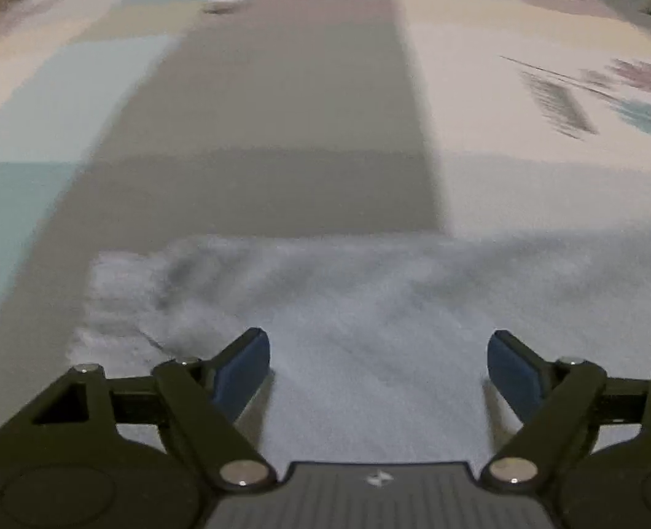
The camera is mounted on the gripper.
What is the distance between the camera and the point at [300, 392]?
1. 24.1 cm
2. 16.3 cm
2.

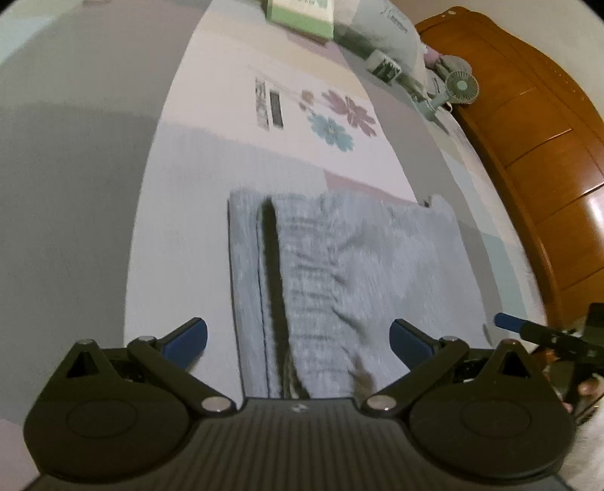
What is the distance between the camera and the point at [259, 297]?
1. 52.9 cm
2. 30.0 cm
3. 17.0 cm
3.

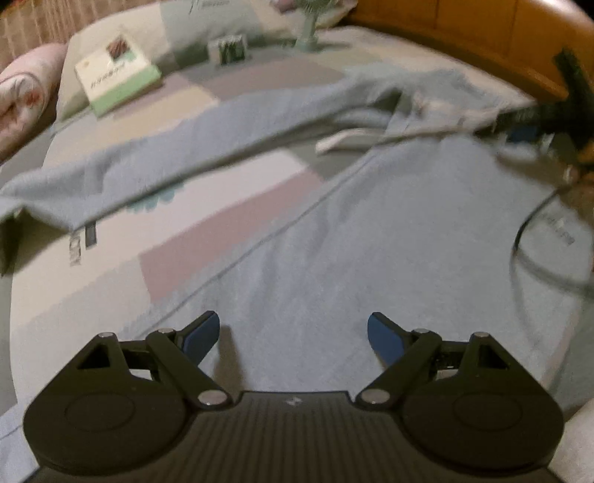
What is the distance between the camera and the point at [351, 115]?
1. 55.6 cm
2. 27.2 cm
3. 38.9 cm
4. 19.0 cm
2.

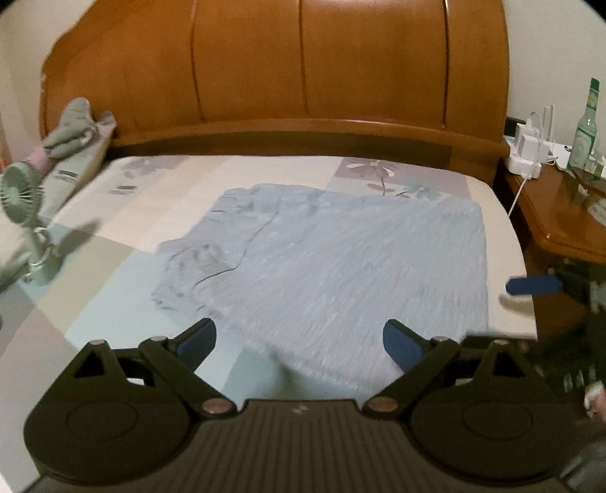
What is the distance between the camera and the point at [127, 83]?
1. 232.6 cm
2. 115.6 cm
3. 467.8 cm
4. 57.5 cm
4.

